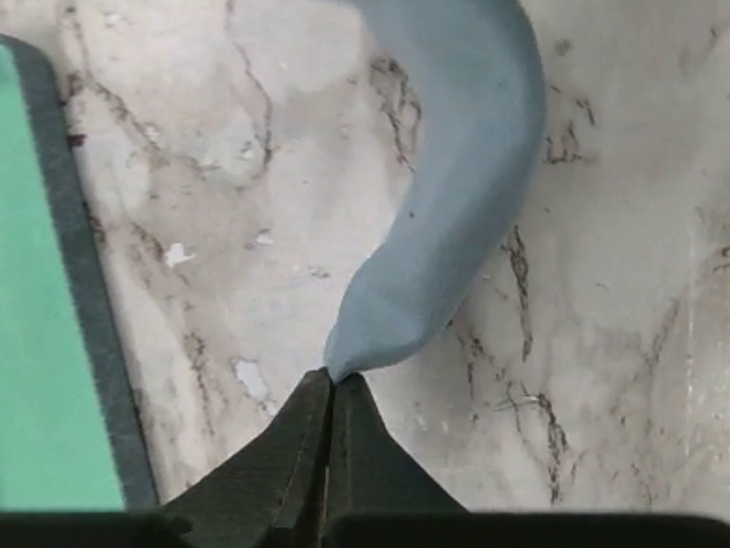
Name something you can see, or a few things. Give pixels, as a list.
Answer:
- blue-grey cloth (461, 120)

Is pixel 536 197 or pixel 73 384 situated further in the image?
pixel 73 384

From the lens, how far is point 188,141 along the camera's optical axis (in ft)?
0.679

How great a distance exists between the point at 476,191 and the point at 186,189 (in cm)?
11.2

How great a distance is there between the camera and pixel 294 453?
9.9cm

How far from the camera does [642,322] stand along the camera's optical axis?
18.3 cm

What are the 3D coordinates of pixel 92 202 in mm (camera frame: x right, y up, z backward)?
(-80, 21, -217)

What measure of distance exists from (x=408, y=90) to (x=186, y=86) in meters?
0.063

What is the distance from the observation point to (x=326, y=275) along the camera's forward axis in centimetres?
20.2

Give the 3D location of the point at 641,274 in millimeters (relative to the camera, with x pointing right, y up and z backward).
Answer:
(69, 0, -181)

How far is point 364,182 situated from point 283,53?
0.132 ft

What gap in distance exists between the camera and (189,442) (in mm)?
221

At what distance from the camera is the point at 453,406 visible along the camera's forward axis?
0.651 ft

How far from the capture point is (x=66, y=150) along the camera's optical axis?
0.212 meters

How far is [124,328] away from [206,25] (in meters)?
0.091

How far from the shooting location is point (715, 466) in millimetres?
183

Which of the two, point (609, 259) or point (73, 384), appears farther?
point (73, 384)
